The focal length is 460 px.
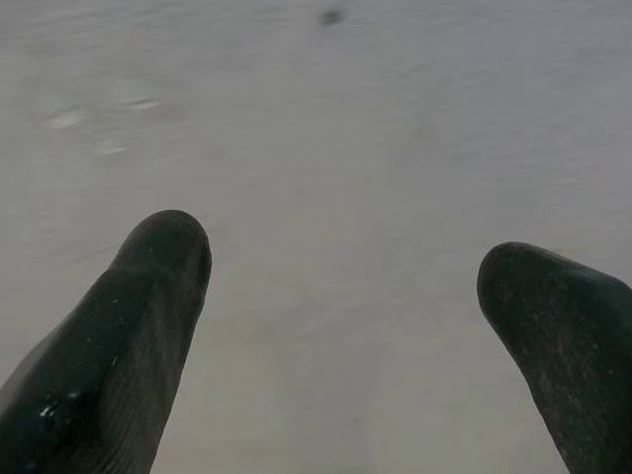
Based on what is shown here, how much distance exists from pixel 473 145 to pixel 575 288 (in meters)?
0.193

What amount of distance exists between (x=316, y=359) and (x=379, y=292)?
9.2cm

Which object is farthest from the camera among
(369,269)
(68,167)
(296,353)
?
(296,353)

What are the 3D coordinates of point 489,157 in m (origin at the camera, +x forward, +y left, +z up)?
(0.259, -0.098, 0.045)

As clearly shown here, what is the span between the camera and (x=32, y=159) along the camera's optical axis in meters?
0.255

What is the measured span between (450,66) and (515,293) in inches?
6.56

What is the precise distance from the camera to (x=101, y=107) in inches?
9.30

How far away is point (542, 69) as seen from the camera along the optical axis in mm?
227

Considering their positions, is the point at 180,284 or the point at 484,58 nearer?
the point at 180,284

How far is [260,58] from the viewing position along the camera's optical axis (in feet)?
0.724

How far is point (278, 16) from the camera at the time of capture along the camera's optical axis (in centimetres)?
20.9

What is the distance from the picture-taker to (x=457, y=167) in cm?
26.3

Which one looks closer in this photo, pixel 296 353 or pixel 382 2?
pixel 382 2

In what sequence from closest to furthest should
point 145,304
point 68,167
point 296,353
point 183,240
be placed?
point 145,304, point 183,240, point 68,167, point 296,353

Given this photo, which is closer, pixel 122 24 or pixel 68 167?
pixel 122 24

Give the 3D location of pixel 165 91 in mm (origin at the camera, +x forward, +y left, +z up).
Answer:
(231, 77, 74)

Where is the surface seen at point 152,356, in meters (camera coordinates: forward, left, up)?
(0.071, 0.025, -0.018)

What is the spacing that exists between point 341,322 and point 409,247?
87 mm

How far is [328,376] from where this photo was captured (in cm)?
39.8

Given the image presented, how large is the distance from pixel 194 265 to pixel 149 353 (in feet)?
0.085

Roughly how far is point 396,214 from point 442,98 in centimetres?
7.7

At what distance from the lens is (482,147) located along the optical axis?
0.255 m

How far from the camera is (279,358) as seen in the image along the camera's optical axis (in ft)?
1.244
